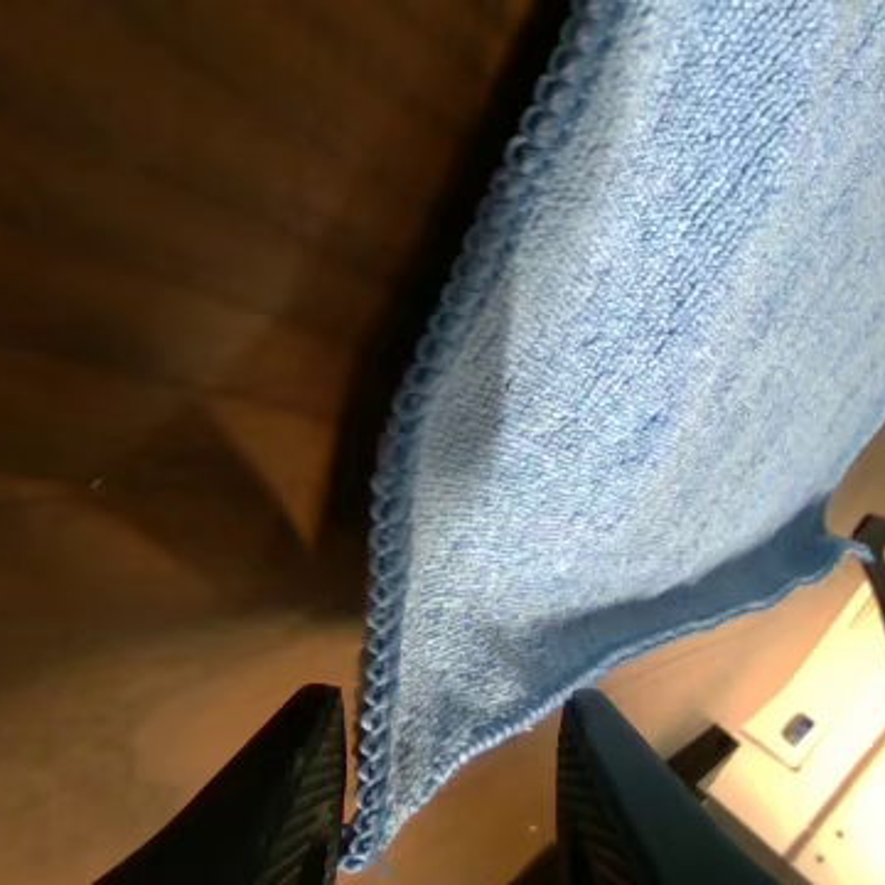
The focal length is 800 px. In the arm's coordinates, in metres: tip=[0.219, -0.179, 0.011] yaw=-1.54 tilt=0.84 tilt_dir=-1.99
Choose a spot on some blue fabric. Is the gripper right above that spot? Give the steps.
Blue fabric: pixel (787, 170)
Going straight down, the gripper lands at: (395, 683)
Offset right in the image ≈ 0.095 m
Offset up in the image ≈ 0.032 m
Image right, in the arm's axes = (cos(yaw), sin(yaw)) = (cos(-1.54), sin(-1.54)) = (0.031, -1.000)
Image up, in the arm's axes = (-sin(yaw), cos(yaw)) = (1.000, 0.031)
Move = offset right × image right + offset up × image up = 0.095 × (0.031, -1.000) + 0.032 × (1.000, 0.031) = (0.035, -0.094) m
Target = tip + move = (0.219, -0.179) + (0.035, -0.094) = (0.254, -0.273) m
Distance to move = √(0.035² + (-0.094)²) = 0.100 m
Lined up (within 0.02 m)? 0.100 ≥ 0.02, so no
